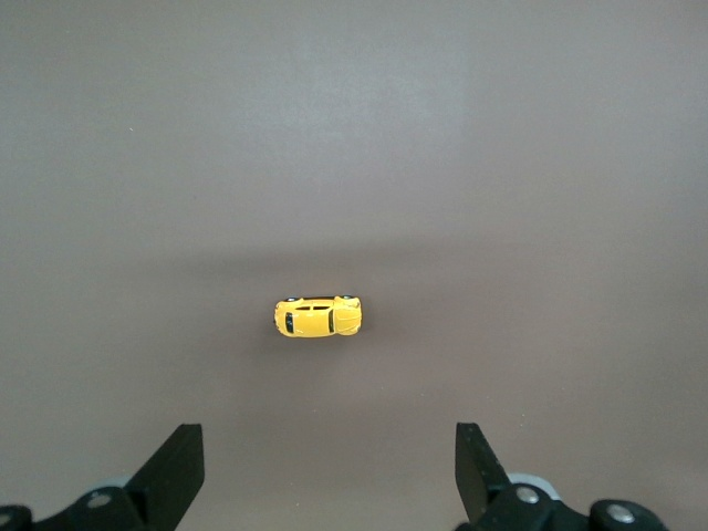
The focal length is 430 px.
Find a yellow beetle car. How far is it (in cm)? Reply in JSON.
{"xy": [301, 315], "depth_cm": 50.6}
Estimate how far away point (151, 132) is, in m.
0.484
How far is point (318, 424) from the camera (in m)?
0.580
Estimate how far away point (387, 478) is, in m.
0.605
